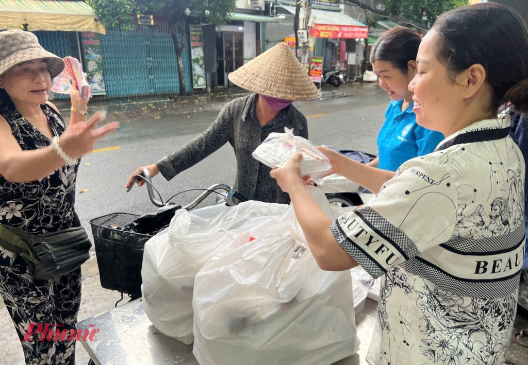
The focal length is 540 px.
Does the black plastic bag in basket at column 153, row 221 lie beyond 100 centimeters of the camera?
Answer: yes
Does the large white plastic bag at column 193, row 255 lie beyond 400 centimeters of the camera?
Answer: no
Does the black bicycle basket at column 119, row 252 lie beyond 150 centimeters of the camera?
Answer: yes
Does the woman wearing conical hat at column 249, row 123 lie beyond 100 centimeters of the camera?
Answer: yes
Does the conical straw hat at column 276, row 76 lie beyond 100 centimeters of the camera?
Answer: yes
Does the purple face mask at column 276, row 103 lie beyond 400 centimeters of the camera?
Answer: no
